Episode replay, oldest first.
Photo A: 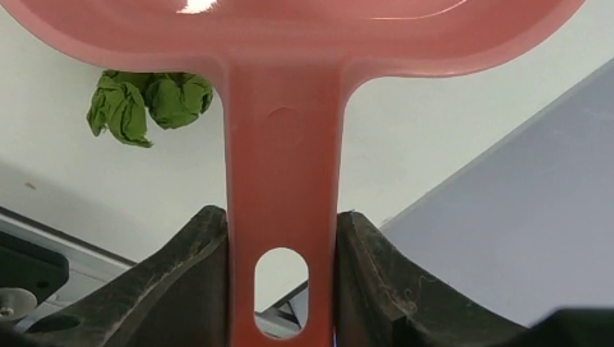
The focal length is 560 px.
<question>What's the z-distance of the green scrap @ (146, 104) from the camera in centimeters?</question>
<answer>21.7</answer>
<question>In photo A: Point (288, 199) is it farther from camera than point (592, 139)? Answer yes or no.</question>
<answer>No</answer>
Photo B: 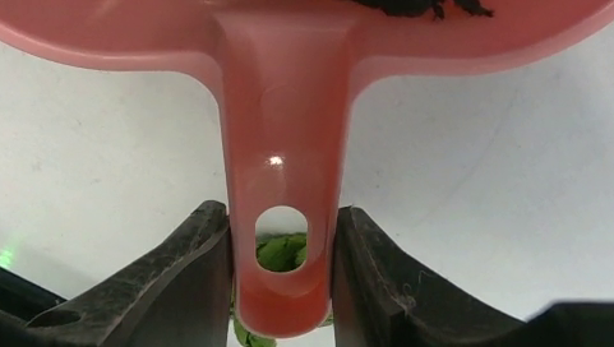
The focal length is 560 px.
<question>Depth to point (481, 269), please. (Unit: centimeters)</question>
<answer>22.1</answer>
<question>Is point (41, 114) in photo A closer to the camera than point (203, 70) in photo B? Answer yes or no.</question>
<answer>No</answer>
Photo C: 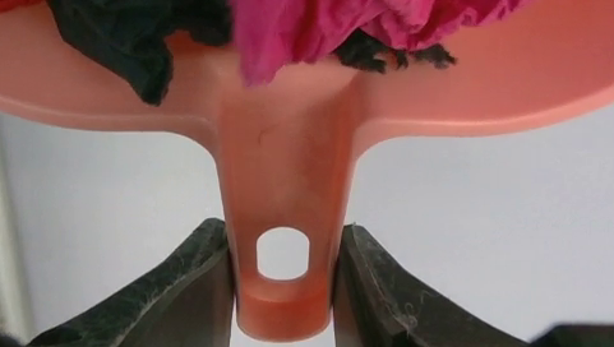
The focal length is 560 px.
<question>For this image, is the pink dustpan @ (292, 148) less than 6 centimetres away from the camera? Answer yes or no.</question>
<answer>No</answer>
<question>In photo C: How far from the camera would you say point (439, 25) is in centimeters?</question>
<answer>8.7</answer>
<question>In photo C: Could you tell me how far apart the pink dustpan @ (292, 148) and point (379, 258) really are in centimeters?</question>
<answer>2.7</answer>
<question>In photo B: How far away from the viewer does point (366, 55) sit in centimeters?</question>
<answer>10.3</answer>
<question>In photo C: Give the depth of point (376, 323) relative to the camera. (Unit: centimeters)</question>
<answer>7.0</answer>
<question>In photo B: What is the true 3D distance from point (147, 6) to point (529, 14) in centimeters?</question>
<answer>7.4</answer>
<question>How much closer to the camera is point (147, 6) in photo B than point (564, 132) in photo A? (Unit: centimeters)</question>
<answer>26.5</answer>
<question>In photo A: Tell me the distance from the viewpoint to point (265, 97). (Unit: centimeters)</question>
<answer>11.0</answer>
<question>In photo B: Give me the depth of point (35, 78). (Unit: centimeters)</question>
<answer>14.5</answer>
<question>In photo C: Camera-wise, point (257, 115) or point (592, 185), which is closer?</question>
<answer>point (257, 115)</answer>
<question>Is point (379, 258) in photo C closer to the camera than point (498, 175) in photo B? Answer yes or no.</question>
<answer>Yes</answer>
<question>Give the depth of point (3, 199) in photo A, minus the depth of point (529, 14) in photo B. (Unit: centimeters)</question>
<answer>14.5</answer>
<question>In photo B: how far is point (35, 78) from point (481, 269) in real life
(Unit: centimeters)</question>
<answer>17.3</answer>
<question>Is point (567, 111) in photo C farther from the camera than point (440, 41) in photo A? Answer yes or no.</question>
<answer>No</answer>
